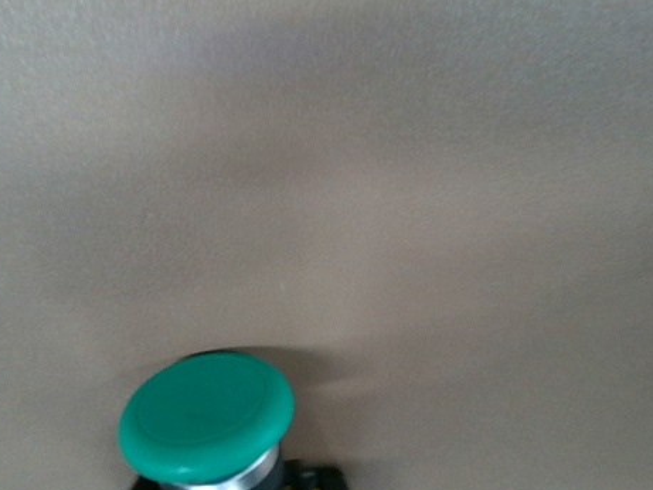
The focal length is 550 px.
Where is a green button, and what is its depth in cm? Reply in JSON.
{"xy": [214, 409], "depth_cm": 12.0}
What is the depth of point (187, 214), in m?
0.120
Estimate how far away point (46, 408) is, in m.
0.142
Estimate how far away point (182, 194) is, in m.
0.119
